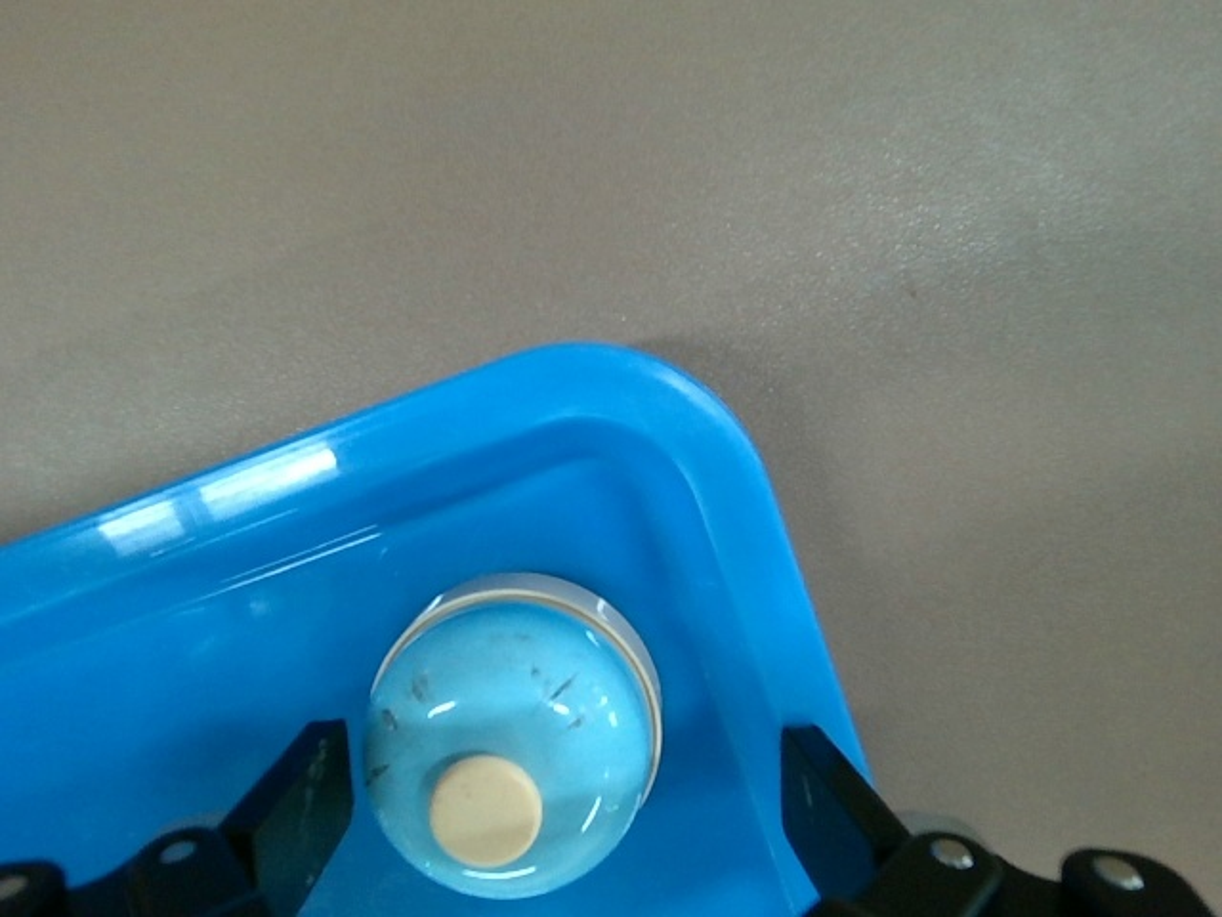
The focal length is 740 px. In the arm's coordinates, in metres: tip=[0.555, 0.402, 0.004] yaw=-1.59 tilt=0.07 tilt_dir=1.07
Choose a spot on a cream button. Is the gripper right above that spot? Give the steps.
Cream button: pixel (485, 807)
Spot straight below the gripper: (566, 730)
Offset right in the image ≈ -0.011 m
Offset up in the image ≈ 0.002 m
Image right, in the arm's axes = (cos(yaw), sin(yaw)) = (cos(-1.59), sin(-1.59)) = (-0.019, -1.000)
Image up, in the arm's axes = (-sin(yaw), cos(yaw)) = (1.000, -0.019)
Move = offset right × image right + offset up × image up = -0.011 × (-0.019, -1.000) + 0.002 × (1.000, -0.019) = (0.002, 0.011) m
New position = tip + move = (0.555, 0.402) + (0.002, 0.011) = (0.557, 0.413) m
Distance to move = √(0.002² + 0.011²) = 0.011 m
Lined up (within 0.02 m)? 0.011 < 0.02, so yes
